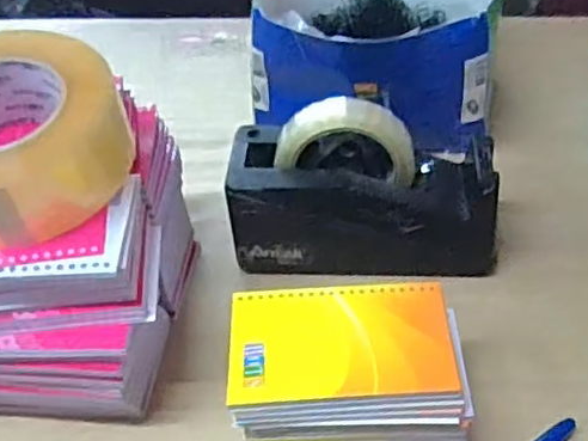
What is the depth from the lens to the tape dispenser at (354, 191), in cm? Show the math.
Opposite edges: (224, 193), (499, 196)
Physical size parallel to the image plane: about 21.3 cm
Size in pixels = sqrt((499 - 224)^2 + (196 - 193)^2) = 275 px
Focal length: about 710 px
Depth = focal length * physical size / size in pixels = 710 * 21.3 / 275 = 55.0 cm
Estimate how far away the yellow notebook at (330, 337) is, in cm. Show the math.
Opposite edges: (228, 351), (452, 336)
Physical size parallel to the image plane: about 13.7 cm
Size in pixels = sqrt((452 - 228)^2 + (351 - 336)^2) = 225 px
Depth = focal length * physical size / size in pixels = 710 * 13.7 / 225 = 43.2 cm
